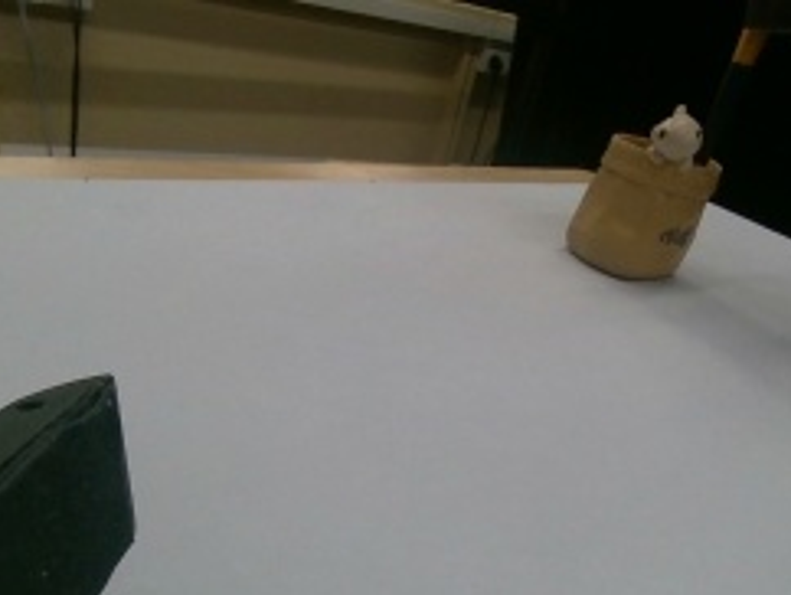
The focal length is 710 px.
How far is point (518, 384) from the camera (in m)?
0.31
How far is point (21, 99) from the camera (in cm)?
141.8
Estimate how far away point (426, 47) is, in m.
1.88
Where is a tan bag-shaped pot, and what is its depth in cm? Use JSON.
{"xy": [632, 223], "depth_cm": 44.3}
